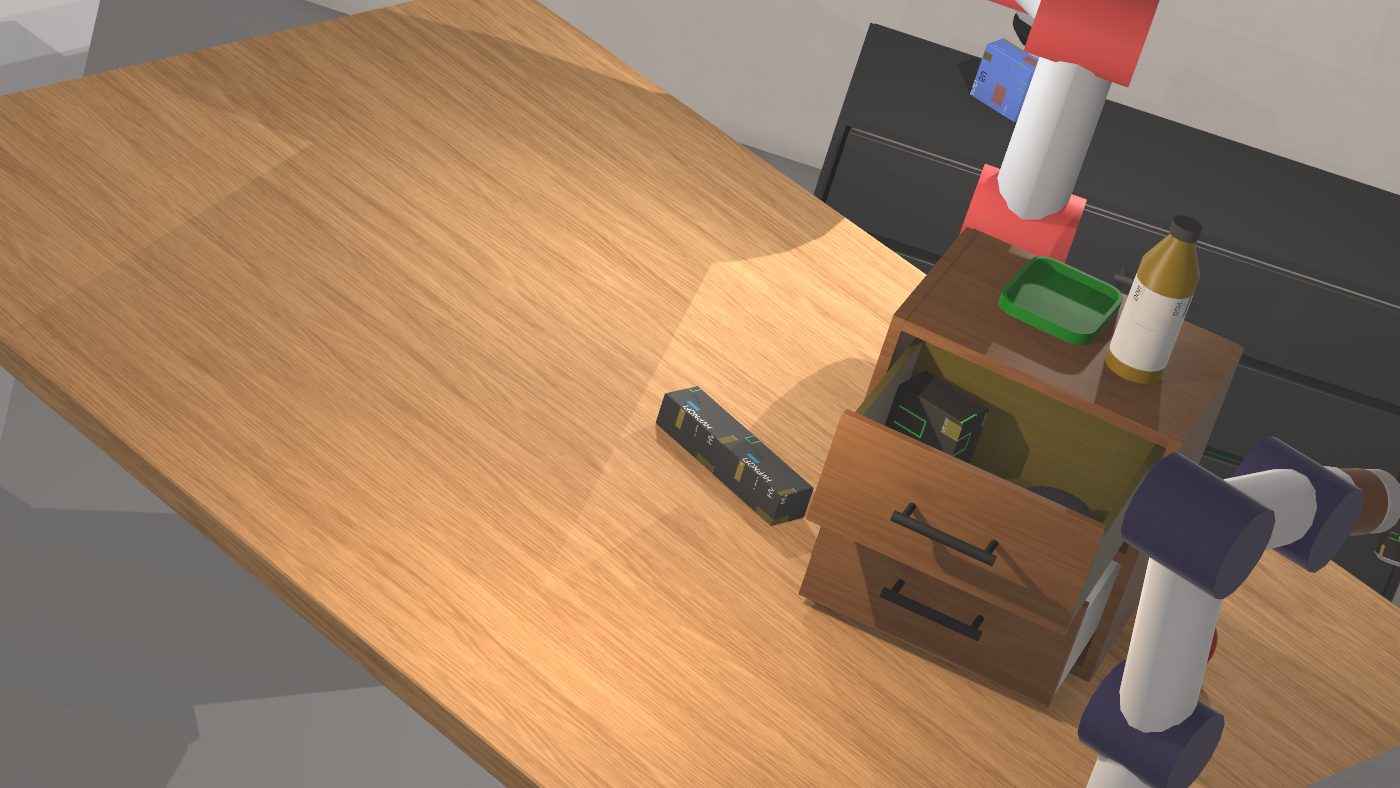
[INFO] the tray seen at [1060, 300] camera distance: 4.57 metres
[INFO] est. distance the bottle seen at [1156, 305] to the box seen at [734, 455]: 0.49 metres
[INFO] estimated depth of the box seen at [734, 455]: 4.65 metres
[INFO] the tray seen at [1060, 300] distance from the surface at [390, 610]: 0.77 metres
